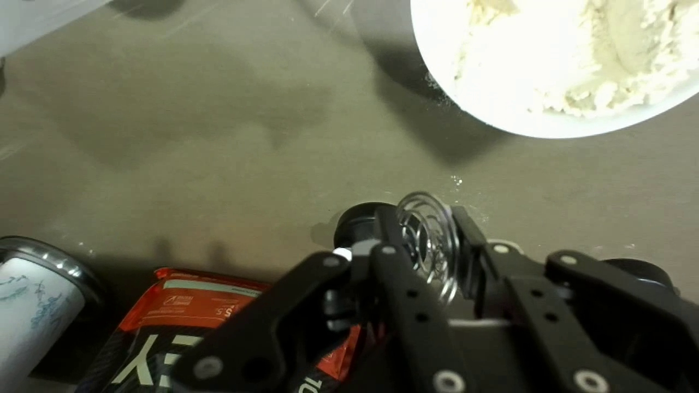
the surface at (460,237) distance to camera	160 mm.
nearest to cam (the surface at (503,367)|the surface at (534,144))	The surface at (503,367).
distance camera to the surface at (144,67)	344 mm.
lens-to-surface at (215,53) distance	322 mm.
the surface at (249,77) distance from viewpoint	329 mm.
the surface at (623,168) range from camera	316 mm.
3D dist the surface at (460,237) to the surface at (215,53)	259 mm.
